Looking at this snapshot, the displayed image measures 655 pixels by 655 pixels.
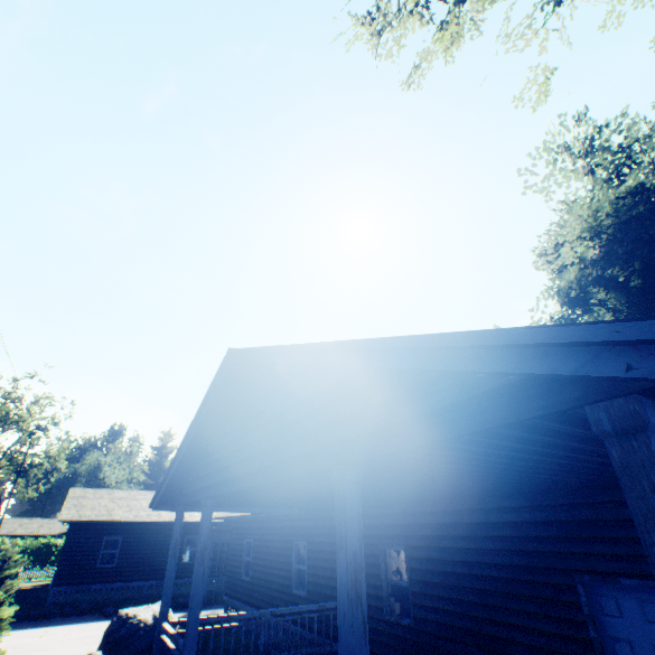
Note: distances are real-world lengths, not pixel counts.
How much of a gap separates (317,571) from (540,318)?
71.0ft

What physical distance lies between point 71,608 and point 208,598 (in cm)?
793

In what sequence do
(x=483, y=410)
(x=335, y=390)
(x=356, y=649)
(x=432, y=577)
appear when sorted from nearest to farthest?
(x=483, y=410)
(x=356, y=649)
(x=335, y=390)
(x=432, y=577)

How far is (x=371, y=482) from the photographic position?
4.96 metres

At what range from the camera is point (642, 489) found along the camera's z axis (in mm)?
1683

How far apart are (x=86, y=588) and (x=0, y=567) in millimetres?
15946

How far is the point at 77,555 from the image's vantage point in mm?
21028

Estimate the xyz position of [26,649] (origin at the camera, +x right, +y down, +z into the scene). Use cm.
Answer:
(-1127, 1211, 1287)

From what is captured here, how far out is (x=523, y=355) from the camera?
5.85ft

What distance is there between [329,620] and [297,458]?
366 inches

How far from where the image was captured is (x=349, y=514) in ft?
11.2

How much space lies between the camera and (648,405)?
5.95 ft

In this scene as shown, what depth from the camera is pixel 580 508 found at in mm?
6053

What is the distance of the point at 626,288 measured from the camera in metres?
19.8

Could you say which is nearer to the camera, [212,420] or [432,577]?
[212,420]

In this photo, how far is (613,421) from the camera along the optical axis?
1.83 metres

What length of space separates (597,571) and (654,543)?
18.7ft

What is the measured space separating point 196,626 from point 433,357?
725 centimetres

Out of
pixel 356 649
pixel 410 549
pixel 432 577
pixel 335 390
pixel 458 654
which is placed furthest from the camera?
pixel 410 549

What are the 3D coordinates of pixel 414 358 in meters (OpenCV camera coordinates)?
(0.58, 0.22, 2.42)

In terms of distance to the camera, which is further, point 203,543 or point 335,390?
point 203,543

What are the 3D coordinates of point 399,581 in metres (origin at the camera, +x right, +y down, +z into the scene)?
(1.75, 6.29, 8.73)

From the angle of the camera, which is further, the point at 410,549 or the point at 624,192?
the point at 624,192
